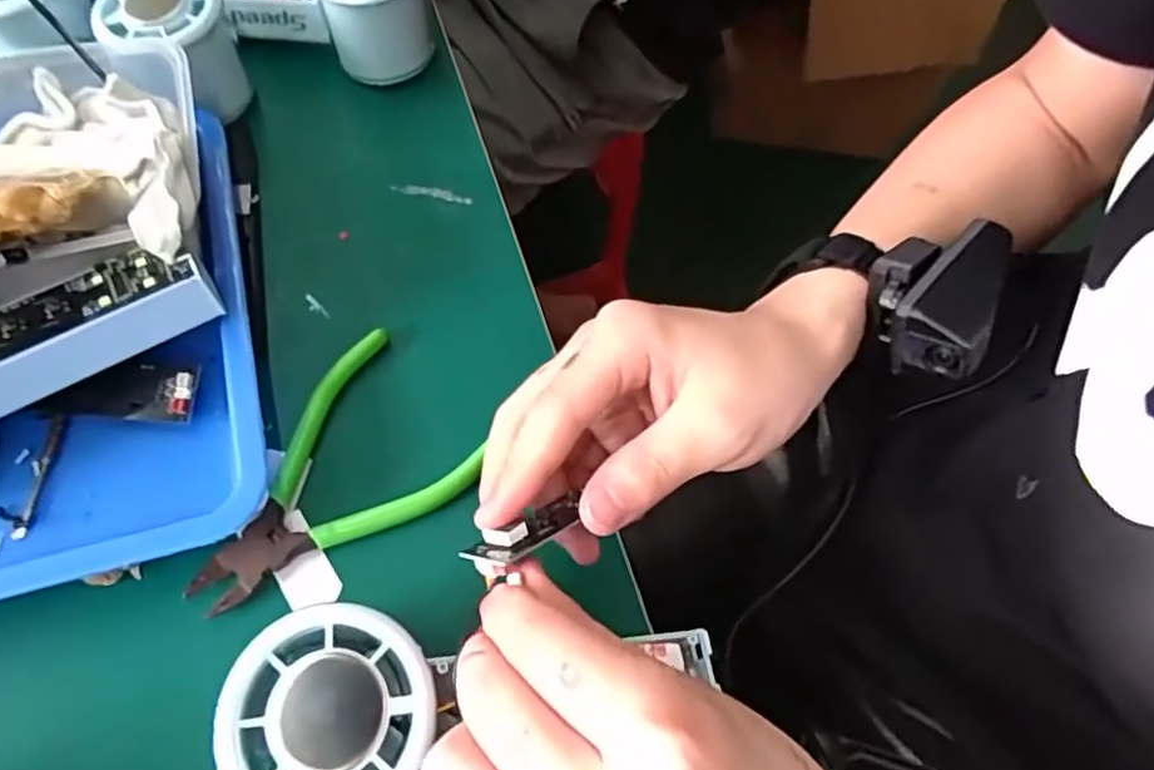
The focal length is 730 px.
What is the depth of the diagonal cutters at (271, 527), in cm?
28.5
